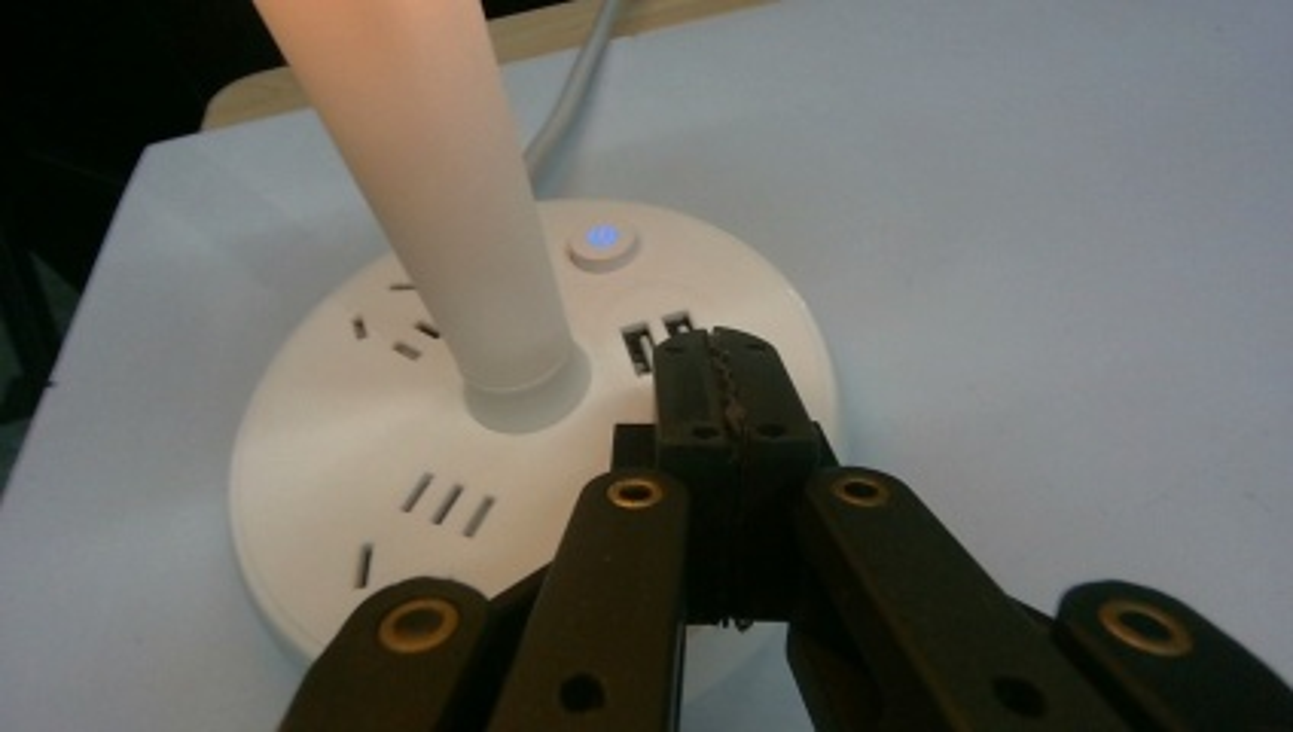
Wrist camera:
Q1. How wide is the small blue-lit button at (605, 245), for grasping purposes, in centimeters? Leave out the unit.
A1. 1.4

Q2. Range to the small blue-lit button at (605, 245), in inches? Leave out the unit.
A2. 5.8

